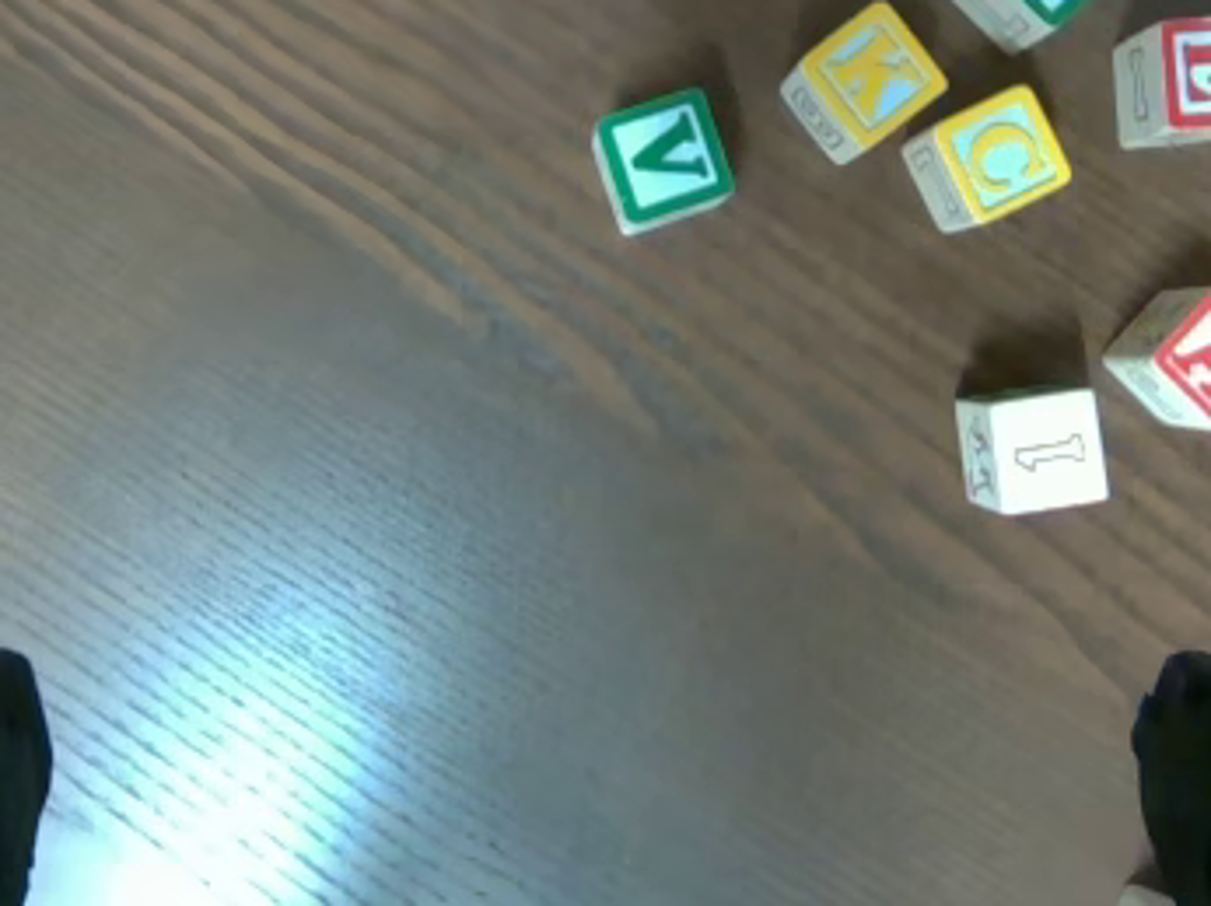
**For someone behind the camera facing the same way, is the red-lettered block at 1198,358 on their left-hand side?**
no

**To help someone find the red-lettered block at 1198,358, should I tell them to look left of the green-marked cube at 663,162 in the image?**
no

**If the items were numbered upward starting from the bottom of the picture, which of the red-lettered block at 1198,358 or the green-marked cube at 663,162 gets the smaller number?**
the red-lettered block

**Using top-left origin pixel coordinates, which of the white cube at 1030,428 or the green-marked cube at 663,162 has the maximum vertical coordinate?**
the white cube

